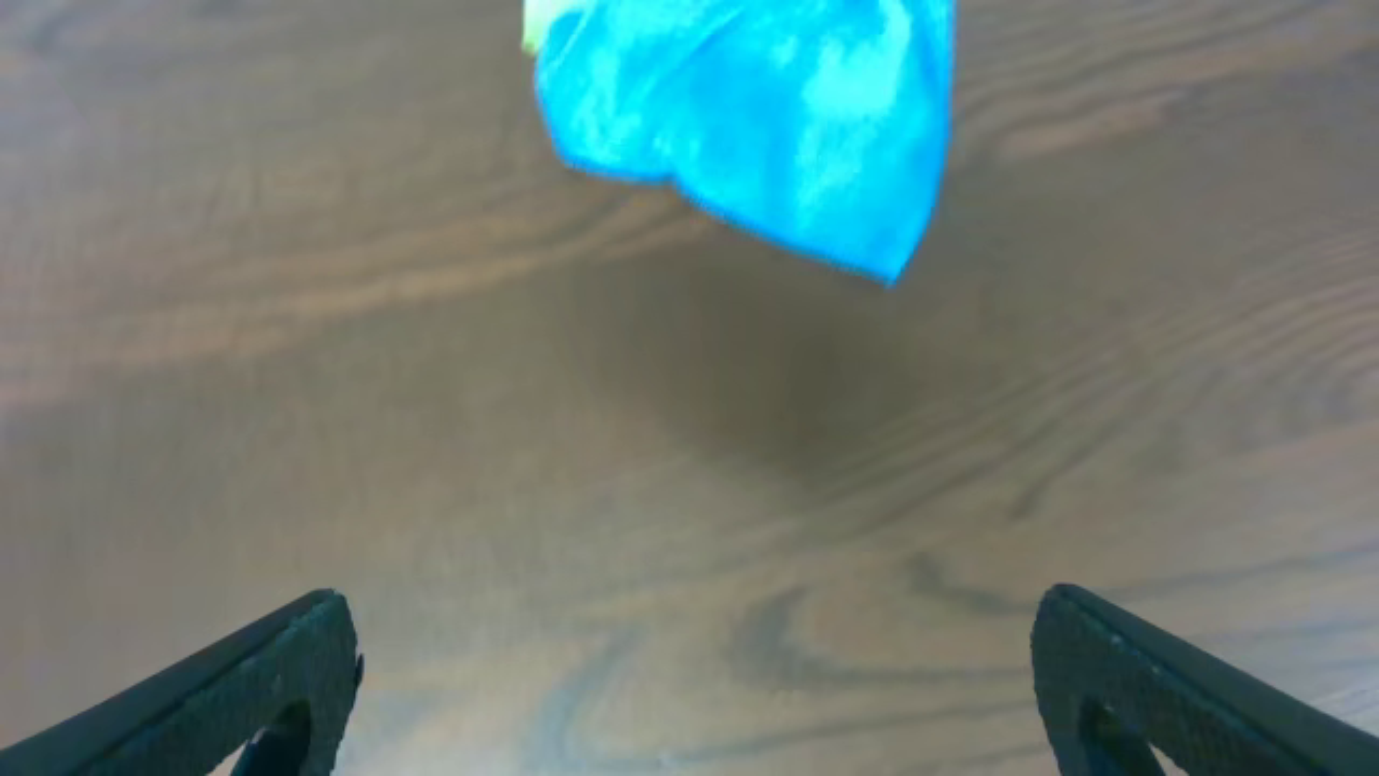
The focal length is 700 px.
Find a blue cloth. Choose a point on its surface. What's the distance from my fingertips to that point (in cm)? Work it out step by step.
Where the fingertips would meet: at (681, 641), depth ≈ 9.5 cm
Blue cloth: at (759, 100), depth ≈ 36.6 cm
Forward = object depth − fingertip depth = 36.6 − 9.5 = 27.1 cm
Right of the fingertips ≈ 4.0 cm
Down from the fingertips ≈ -18.4 cm
Straight-line distance = √(forward² + right² + down²) = √(27.1² + 4.0² + (-18.4)²) = 33.0 cm
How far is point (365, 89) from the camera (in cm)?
40.0
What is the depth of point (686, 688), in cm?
28.5
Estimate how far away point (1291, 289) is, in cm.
34.3
